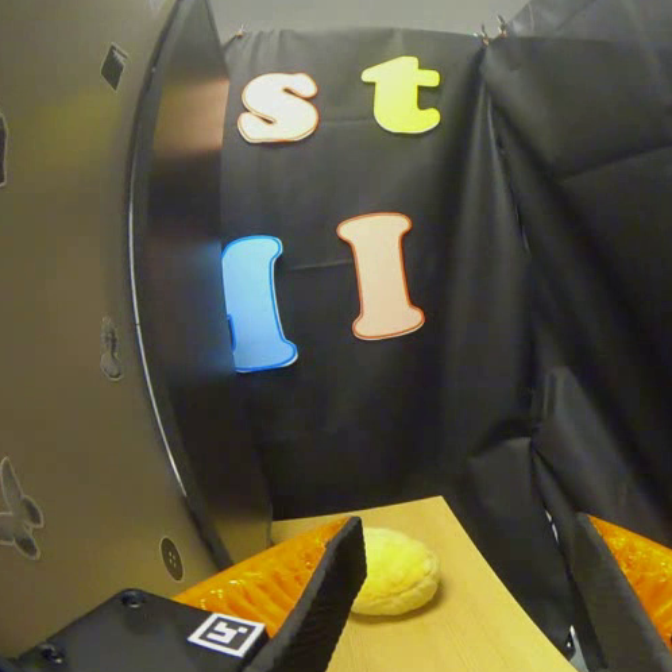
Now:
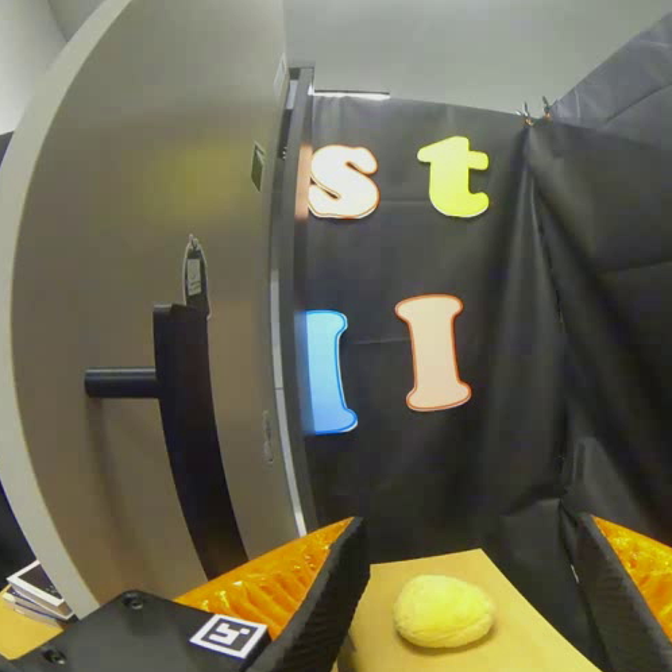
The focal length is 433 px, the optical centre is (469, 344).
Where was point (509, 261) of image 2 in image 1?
[466, 178]
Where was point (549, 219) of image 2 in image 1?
[507, 131]
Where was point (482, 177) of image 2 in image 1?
[433, 94]
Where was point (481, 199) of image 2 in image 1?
[431, 114]
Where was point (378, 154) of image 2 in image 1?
[318, 78]
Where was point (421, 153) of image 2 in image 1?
[365, 74]
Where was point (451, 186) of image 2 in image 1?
[398, 104]
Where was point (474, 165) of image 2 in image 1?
[423, 82]
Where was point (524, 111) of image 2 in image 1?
[480, 32]
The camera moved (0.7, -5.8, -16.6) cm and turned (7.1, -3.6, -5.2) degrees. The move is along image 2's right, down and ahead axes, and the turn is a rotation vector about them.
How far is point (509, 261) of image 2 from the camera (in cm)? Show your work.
Match in image 1: (466, 178)
Lens distortion: too large to triangulate
Estimated depth: about 129.1 cm
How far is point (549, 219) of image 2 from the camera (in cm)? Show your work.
Match in image 1: (507, 131)
Lens distortion: too large to triangulate
Estimated depth: about 126.4 cm
